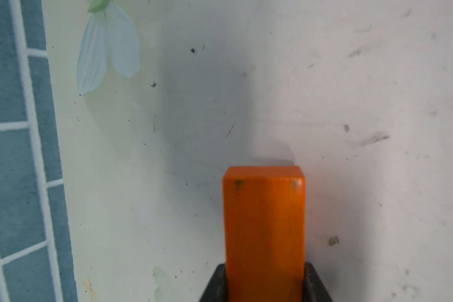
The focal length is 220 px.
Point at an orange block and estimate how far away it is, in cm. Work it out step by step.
Position in the image: (264, 191)
Edges: (226, 251), (304, 251)
Apparent size = 304 - 226 = 78 px
Physical size ~ 2.7 cm
Distance = focal length * physical size / apparent size = 220 * 2.7 / 78 = 7.6 cm
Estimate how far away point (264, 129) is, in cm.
9.9
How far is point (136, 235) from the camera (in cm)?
17.2
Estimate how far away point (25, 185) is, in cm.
22.0
